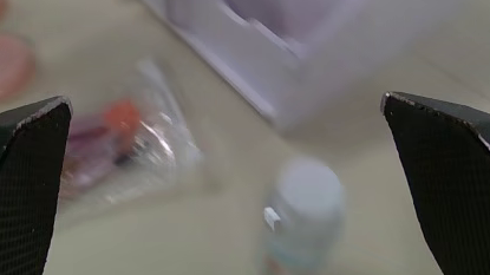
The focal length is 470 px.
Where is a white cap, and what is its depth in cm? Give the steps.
Pixel: (311, 189)
Endpoints: (287, 165), (338, 216)
Apparent size = √((338 − 287)² + (216 − 165)²) = 72 px
Actual size ≈ 2.4 cm
Depth = focal length × actual size ÷ apparent size = 470 × 2.4 ÷ 72 = 15.7 cm
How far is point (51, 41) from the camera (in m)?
0.364
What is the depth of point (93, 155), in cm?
28.5
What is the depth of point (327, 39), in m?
0.245
